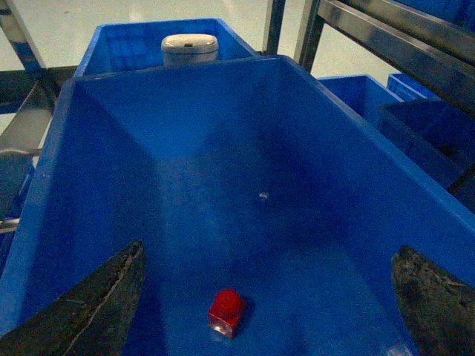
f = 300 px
Operator: open gripper how much for the red block?
(A) 19mm
(B) 35mm
(C) 10mm
Robot: B
Operator: camera to the red block distance pls
(A) 299mm
(B) 177mm
Robot: A
